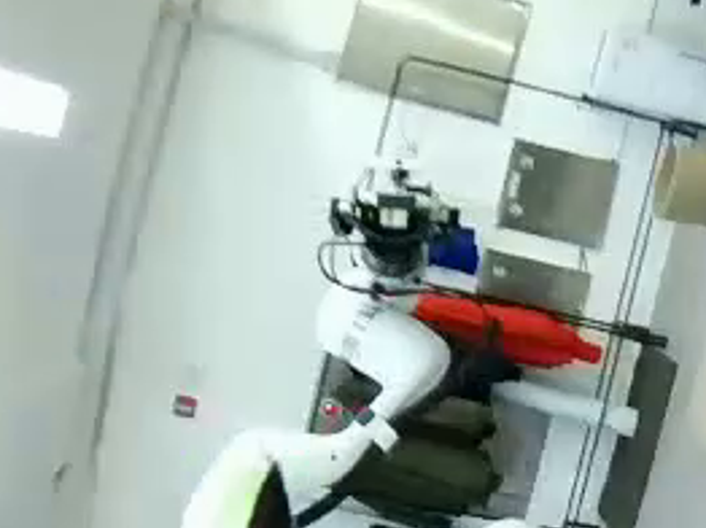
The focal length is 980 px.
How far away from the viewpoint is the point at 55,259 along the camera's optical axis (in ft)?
11.913

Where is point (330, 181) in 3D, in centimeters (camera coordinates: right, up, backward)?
(-11.0, 37.5, -450.0)

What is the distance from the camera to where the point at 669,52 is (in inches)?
166.87

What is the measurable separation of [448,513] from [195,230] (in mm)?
1727

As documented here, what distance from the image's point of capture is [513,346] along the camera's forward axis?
4061mm

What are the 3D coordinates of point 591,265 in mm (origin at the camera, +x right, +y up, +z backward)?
(1112, -10, -4488)

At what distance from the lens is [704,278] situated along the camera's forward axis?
3886 millimetres

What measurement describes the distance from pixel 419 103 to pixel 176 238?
1.288 meters

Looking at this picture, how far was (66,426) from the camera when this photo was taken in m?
4.121

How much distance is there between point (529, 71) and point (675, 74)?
2.222ft

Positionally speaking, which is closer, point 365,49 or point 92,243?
point 92,243

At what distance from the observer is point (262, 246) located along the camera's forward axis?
453.1cm

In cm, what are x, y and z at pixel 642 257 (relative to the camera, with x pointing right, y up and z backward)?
(135.7, 2.7, -446.4)

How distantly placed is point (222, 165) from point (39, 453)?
61.01 inches

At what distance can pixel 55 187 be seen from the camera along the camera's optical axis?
3460 millimetres

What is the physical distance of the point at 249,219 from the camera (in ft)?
14.848

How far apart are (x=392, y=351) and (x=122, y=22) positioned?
9.241 feet

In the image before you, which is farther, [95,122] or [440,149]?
[440,149]

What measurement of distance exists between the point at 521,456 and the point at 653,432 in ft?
2.088

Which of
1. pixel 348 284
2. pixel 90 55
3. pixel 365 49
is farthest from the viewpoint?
pixel 365 49

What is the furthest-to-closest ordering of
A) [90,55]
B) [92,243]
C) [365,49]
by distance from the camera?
[365,49]
[92,243]
[90,55]

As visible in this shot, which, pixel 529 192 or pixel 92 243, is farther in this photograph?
pixel 529 192

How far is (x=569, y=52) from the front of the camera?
4395mm
